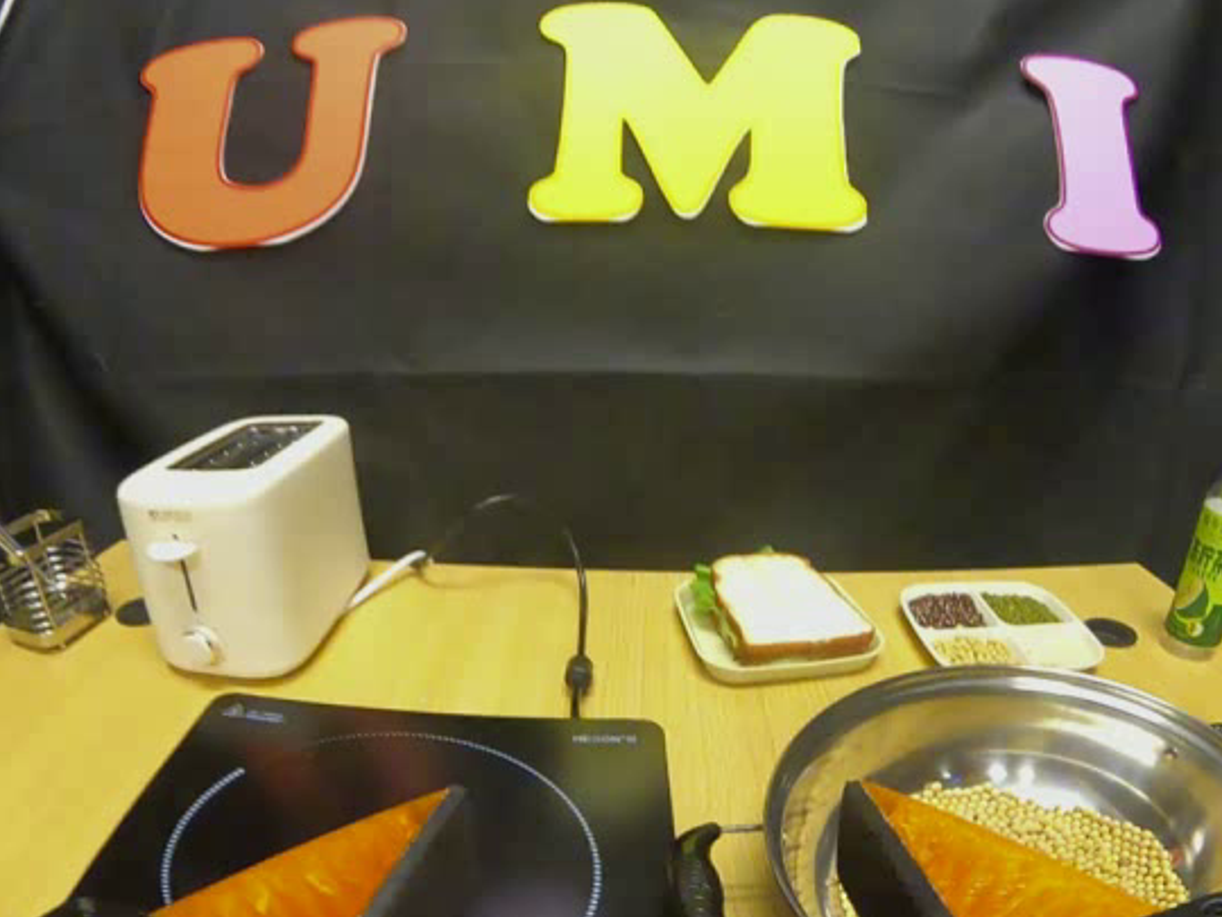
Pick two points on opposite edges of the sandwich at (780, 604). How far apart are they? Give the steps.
True span ≈ 10.6 cm
Opposite edges: (705, 610), (847, 600)
Span in pixels = sqrt((847 - 705)^2 + (610 - 600)^2) = 142 px
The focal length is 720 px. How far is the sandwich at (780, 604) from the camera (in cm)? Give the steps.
Distance from the camera = focal length * true span / span in pixels = 720 * 10.6 / 142 = 53.7 cm
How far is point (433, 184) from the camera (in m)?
0.63
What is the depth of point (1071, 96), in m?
0.61
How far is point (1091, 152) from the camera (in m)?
0.62
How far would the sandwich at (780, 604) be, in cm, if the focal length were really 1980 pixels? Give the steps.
Distance from the camera = focal length * true span / span in pixels = 1980 * 10.6 / 142 = 147.8 cm
